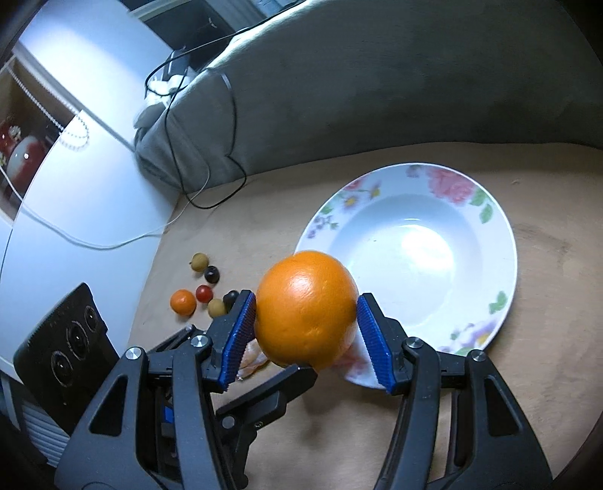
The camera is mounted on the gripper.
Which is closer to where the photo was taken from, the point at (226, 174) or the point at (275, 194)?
The point at (275, 194)
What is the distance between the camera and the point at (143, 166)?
43.0 centimeters
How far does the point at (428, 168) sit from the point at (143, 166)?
55.6 centimeters
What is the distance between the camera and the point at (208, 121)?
28.8 centimeters
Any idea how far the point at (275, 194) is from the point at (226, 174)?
15.2 centimeters
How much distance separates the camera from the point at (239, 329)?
9.0 centimeters
